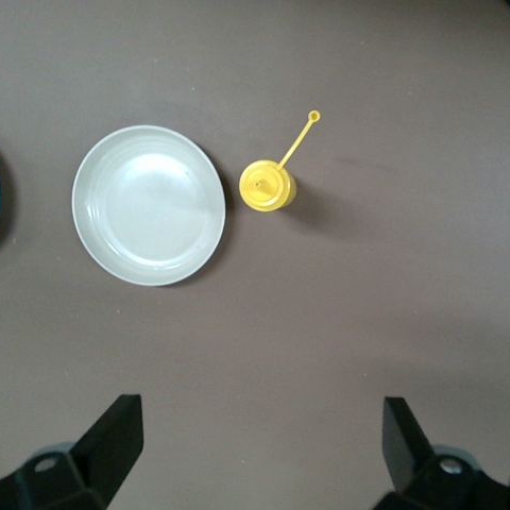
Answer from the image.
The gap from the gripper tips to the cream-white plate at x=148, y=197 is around 43 centimetres.
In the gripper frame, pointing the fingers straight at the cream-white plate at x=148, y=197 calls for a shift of 17 centimetres left and 9 centimetres up.
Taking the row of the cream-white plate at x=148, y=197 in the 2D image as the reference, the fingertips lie below it.
